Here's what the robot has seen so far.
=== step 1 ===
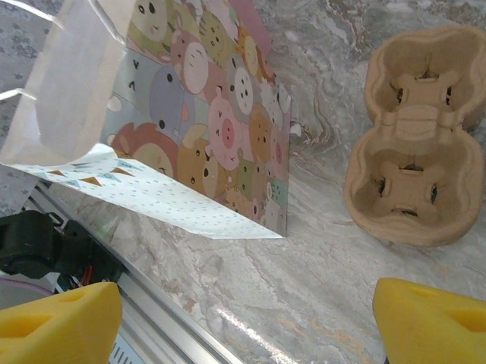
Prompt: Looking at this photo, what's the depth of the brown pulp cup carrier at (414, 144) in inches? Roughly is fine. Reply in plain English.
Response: The brown pulp cup carrier at (414, 144) has a depth from the camera of 11 inches.

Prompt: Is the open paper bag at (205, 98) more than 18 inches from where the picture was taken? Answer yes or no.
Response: No.

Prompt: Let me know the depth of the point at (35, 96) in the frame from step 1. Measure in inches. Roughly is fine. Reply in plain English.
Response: The camera sees the point at (35, 96) in the frame from step 1 at a depth of 9 inches.

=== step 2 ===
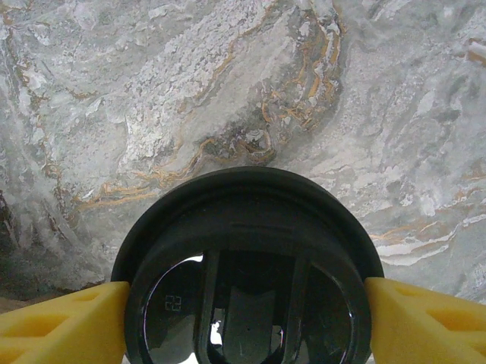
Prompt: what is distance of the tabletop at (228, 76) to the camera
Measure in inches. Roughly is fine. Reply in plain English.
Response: The tabletop at (228, 76) has a depth from the camera of 7 inches.

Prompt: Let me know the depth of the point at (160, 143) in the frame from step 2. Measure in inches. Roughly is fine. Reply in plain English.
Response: The camera sees the point at (160, 143) in the frame from step 2 at a depth of 8 inches.

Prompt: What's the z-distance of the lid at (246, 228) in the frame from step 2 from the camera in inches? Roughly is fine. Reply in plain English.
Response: The camera sees the lid at (246, 228) in the frame from step 2 at a depth of 3 inches.

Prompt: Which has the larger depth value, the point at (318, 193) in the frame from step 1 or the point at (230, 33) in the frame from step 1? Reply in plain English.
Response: Between the point at (318, 193) in the frame from step 1 and the point at (230, 33) in the frame from step 1, the more distant from the lens is the point at (318, 193) in the frame from step 1.

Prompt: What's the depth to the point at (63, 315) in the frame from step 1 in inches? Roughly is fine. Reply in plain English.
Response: Along the camera's viewing axis, the point at (63, 315) in the frame from step 1 is 3 inches out.

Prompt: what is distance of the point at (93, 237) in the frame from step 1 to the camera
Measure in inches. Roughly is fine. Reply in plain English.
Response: The photo places the point at (93, 237) in the frame from step 1 at a depth of 22 inches.

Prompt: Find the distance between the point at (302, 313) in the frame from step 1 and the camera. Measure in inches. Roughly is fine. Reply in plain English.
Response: Measured from the camera, the point at (302, 313) in the frame from step 1 is 13 inches away.

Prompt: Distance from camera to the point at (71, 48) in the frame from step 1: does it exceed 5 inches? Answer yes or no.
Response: Yes.

